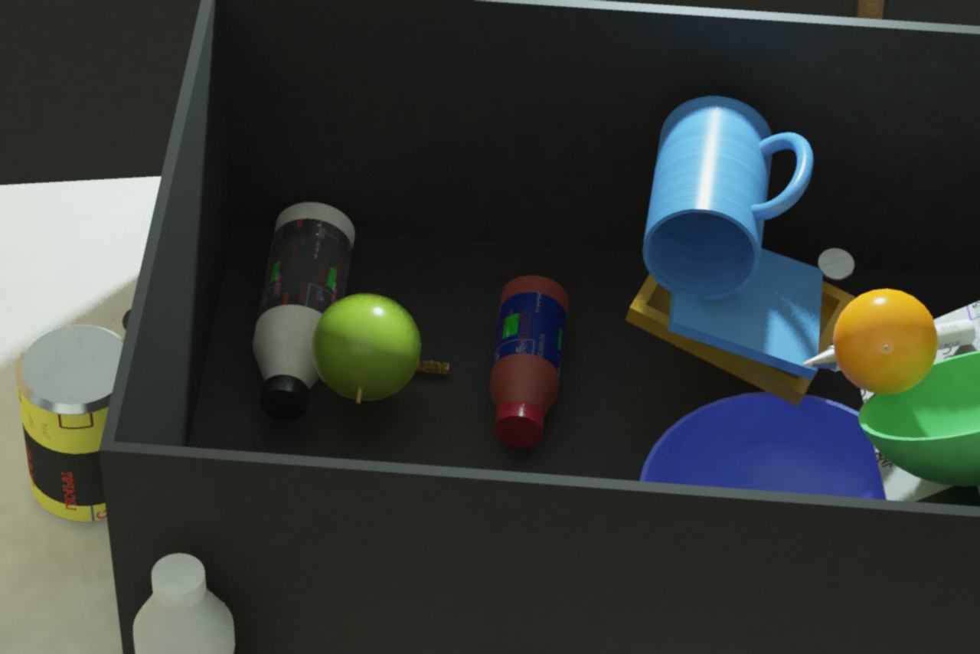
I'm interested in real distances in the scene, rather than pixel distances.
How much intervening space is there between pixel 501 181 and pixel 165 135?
1498mm

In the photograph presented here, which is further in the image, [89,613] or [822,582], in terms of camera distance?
[89,613]

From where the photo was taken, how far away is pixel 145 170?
12.644ft

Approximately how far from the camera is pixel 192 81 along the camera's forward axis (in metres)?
2.27

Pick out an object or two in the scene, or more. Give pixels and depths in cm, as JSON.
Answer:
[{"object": "bottle", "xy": [527, 357], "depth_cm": 234.9}, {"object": "can", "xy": [67, 416], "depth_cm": 223.8}]

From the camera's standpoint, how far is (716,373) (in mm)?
2398

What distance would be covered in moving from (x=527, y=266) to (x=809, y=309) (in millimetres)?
232

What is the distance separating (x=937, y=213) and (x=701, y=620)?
0.42 meters

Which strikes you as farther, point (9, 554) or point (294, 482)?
point (9, 554)

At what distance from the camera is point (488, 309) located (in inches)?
95.93

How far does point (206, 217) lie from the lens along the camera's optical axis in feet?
7.75

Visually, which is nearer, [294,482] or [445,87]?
[294,482]

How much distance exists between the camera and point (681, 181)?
88.99 inches

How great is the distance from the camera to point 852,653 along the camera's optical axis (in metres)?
2.13

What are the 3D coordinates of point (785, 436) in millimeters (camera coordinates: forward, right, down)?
(2325, 186, 69)

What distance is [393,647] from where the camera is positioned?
2.17m

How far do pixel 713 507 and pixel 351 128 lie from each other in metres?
0.48

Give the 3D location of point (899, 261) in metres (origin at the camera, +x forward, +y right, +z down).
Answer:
(2.453, 0.272, -0.043)
